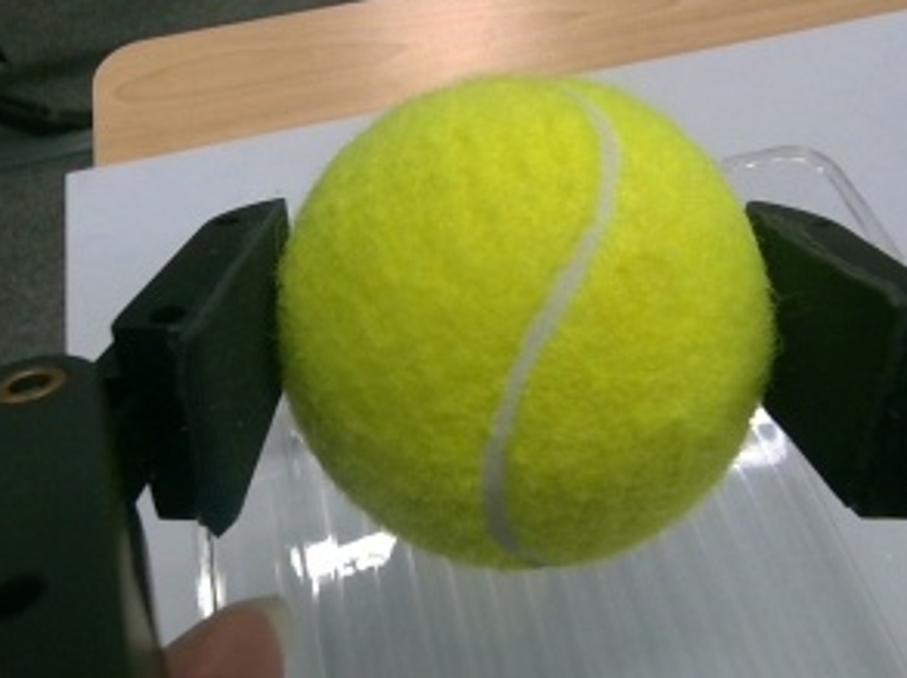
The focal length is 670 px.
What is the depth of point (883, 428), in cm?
8.0
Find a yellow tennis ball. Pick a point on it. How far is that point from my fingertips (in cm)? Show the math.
Where the fingertips would meet: at (500, 277), depth: about 10.8 cm
Yellow tennis ball: at (527, 339), depth: about 7.7 cm
Ahead = object depth - fingertip depth = 7.7 - 10.8 = -3.1 cm
Right of the fingertips: about 0.2 cm
Down from the fingertips: about 0.8 cm
Total distance = sqrt(ahead^2 + right^2 + down^2) = sqrt((-3.1)^2 + 0.2^2 + 0.8^2) = 3.2 cm
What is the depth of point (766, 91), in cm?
28.5
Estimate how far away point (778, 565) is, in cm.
19.1
